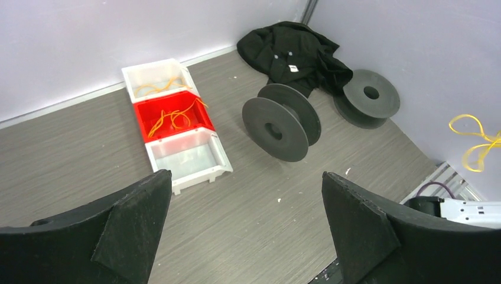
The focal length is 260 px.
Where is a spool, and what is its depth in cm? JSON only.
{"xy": [279, 113], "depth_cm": 57.9}
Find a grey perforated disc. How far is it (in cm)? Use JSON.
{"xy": [275, 130], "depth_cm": 64.9}
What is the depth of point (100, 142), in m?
0.656
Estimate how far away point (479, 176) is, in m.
0.765
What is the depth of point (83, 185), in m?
0.600
